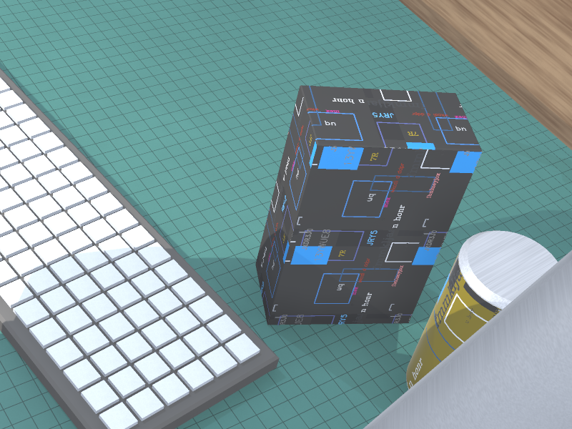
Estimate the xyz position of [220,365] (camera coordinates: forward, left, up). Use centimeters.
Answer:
(61.8, 4.1, -9.4)

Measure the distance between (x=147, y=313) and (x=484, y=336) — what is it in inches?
13.77

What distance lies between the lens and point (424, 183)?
59.7cm

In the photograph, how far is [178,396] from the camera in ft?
1.954

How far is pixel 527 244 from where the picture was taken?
59.4 centimetres

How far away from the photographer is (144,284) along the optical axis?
654mm

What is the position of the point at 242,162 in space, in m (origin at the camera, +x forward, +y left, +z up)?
(0.786, 0.035, 0.041)

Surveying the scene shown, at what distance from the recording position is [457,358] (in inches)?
13.11

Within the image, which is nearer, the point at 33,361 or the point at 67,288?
the point at 33,361

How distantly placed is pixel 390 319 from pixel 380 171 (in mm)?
144

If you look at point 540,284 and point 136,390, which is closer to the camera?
point 540,284

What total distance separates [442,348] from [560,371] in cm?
31.4

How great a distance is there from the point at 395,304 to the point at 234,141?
20.9 cm

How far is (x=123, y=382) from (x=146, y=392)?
1.5cm

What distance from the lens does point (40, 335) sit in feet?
1.995

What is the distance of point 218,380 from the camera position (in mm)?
613

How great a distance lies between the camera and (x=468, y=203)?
0.803 metres

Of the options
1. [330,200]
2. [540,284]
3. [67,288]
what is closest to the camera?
[540,284]

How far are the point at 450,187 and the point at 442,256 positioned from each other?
0.157 metres

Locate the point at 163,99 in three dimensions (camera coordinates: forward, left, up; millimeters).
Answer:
(824, 102, 96)

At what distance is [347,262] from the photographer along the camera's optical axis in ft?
2.093

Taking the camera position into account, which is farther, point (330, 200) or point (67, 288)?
point (67, 288)

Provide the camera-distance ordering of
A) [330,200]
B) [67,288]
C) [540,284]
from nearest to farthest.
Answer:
[540,284]
[330,200]
[67,288]
